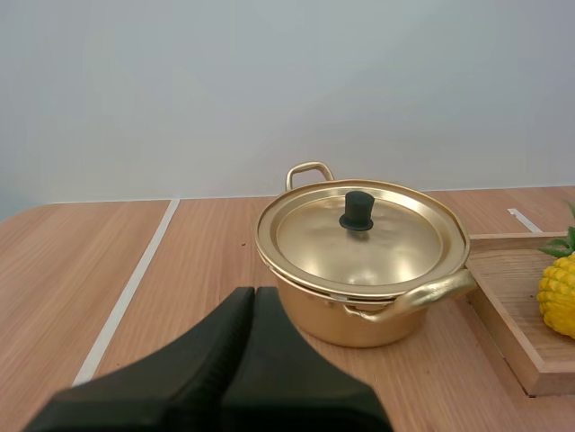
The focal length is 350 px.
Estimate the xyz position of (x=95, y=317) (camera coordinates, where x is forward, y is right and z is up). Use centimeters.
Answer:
(30.9, -17.7, -9.2)

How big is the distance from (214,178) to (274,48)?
187 millimetres

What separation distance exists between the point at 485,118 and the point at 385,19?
0.186 m

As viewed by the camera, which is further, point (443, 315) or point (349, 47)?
point (349, 47)

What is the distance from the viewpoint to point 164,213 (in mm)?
467

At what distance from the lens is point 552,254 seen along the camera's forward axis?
0.328m

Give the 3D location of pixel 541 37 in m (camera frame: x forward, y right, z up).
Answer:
(0.403, 0.289, 0.206)

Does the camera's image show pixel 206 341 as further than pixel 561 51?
No

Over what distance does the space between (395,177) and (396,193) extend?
6.44 inches

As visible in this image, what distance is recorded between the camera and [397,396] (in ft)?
0.782

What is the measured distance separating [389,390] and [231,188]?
336 millimetres

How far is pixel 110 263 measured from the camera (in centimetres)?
37.6

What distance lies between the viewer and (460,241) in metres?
0.267

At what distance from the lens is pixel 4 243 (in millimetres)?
414

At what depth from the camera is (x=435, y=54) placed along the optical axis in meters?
0.410

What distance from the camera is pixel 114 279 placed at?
353 millimetres

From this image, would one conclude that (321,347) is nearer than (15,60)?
Yes

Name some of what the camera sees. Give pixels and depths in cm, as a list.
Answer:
- pot [359,315]: 22.9 cm
